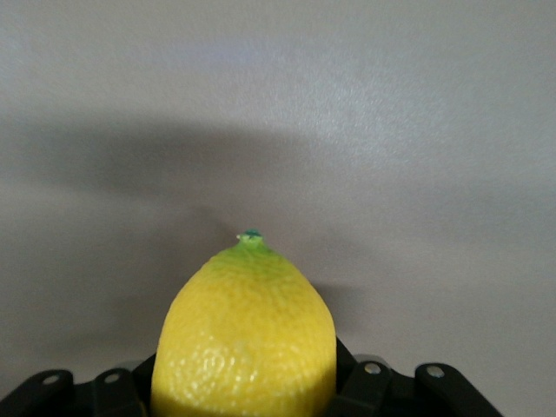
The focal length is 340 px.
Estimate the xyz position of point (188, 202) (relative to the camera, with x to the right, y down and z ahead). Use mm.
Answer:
(-46, -3, 167)

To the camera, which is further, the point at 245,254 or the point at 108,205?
the point at 108,205

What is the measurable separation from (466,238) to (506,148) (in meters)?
0.05

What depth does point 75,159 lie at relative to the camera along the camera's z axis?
16.0 cm

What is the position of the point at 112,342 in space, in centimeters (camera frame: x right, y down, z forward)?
(-9.2, 7.3, 18.2)

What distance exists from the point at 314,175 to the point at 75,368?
6.65 inches

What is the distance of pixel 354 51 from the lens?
155 millimetres

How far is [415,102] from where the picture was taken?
0.16m

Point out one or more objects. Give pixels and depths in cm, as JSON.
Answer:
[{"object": "lemon", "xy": [247, 334], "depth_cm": 9.6}]

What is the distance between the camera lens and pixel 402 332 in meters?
0.19

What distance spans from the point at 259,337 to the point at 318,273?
0.09 m

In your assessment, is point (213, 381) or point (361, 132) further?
point (361, 132)

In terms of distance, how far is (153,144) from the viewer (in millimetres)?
160

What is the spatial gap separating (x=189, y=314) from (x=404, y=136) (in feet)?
0.42

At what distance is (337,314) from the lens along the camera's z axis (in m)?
0.18

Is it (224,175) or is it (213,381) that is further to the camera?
(224,175)

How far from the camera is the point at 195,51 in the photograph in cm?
15.2

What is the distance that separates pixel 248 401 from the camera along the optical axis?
0.293 feet
